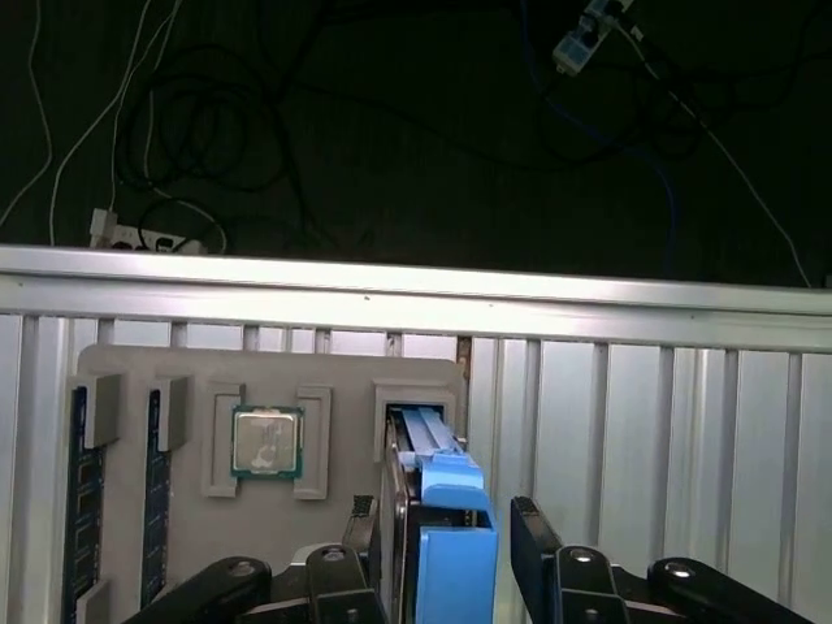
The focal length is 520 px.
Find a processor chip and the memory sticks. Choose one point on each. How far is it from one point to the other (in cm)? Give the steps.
Processor chip: pixel (268, 441), depth ≈ 26.6 cm
Memory sticks: pixel (83, 499), depth ≈ 25.6 cm
Offset across the image ≈ 9.5 cm
Depth offset = 26.6 - 25.6 = 1.0 cm
Total distance = √(offset across the image² + depth offset²) = √(9.5² + 1.0²) = 9.6 cm
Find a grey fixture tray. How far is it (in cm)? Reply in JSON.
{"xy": [337, 430], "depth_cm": 27.9}
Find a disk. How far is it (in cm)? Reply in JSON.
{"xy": [449, 553], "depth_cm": 13.2}
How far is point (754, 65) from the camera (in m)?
1.174
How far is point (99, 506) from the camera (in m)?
0.267
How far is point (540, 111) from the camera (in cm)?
114.5
